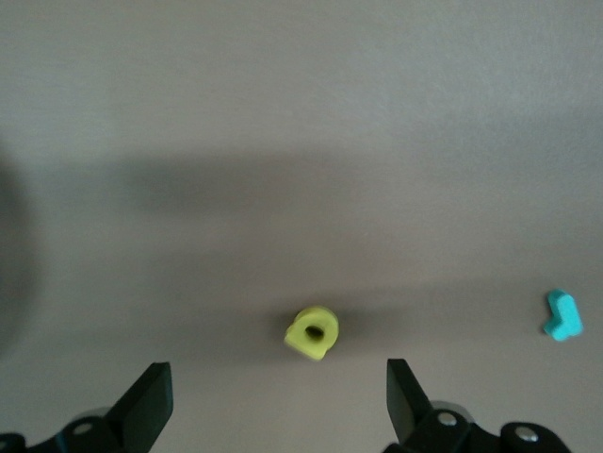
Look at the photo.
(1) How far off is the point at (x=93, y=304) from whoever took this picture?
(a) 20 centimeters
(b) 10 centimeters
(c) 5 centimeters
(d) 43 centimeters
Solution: a
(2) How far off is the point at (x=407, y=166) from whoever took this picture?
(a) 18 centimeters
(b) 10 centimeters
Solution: a
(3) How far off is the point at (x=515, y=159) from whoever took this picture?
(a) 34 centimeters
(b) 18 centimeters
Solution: b
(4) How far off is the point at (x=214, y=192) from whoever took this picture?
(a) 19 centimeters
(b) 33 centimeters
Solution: a
